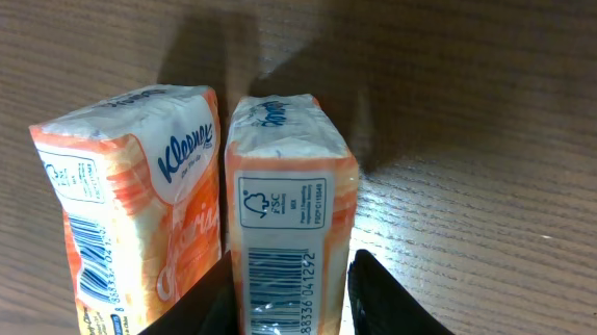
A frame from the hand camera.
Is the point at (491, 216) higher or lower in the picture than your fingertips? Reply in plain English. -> In the picture, the point at (491, 216) appears higher than the fingertips.
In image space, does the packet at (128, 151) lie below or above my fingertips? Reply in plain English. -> The packet at (128, 151) appears above the fingertips in the image.
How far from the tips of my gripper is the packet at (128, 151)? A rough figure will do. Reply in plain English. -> Straight-line range from the fingertips to the packet at (128, 151): 5 cm.
